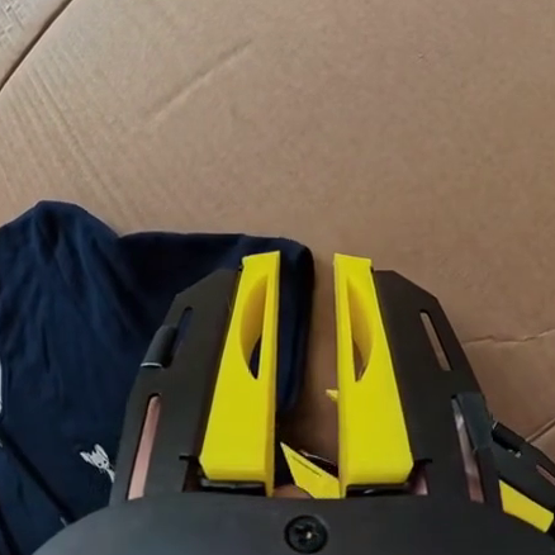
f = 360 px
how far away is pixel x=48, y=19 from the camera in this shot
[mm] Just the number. 288
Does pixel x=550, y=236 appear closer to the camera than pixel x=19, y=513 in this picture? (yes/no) Yes.
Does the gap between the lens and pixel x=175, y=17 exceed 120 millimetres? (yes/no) Yes.
